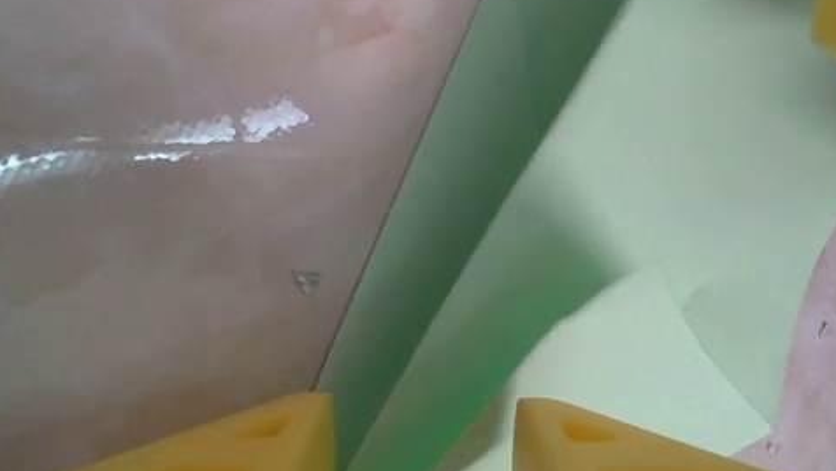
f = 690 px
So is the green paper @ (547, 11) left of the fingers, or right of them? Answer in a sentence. To reach the green paper @ (547, 11), the hand has to go right.
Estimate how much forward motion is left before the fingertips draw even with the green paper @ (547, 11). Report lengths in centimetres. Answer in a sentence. The approach depth from the fingertips to the green paper @ (547, 11) is about 6.7 cm.
